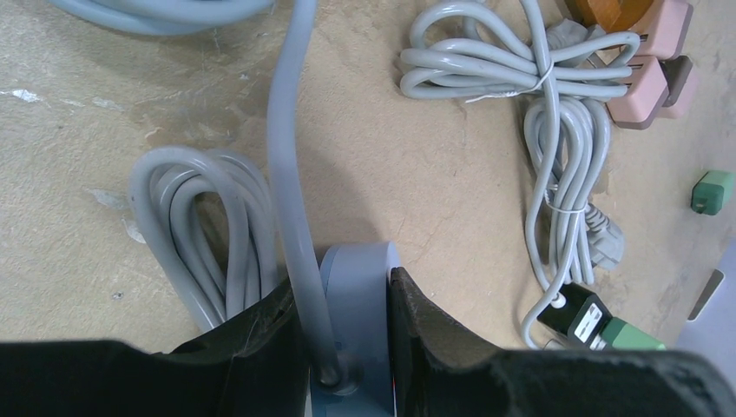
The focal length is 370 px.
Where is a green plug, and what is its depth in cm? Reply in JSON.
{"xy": [713, 187], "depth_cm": 46.0}
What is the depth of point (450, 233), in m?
0.25
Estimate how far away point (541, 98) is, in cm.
22.8
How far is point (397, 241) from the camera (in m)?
0.23
